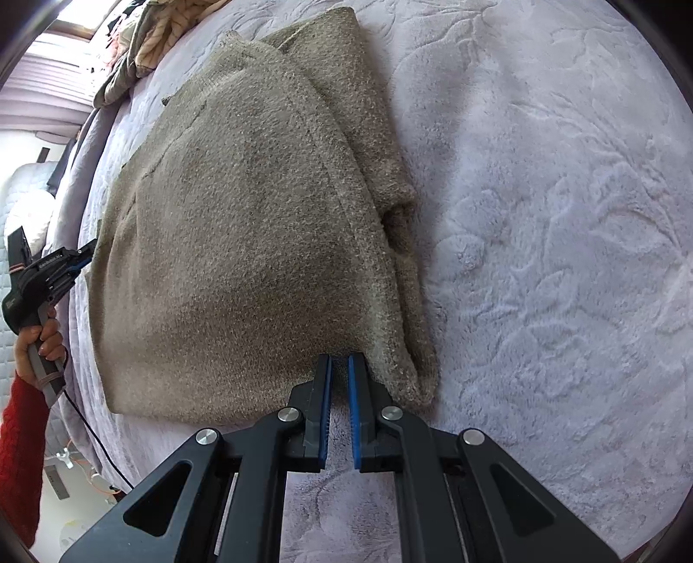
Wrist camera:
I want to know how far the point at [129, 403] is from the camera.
0.194 m
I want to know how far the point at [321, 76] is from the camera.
0.101 m
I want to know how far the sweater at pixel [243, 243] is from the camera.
0.116 m
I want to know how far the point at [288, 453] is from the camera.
0.066 m
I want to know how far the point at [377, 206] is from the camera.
0.097 m
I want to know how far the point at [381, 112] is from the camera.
0.095 m
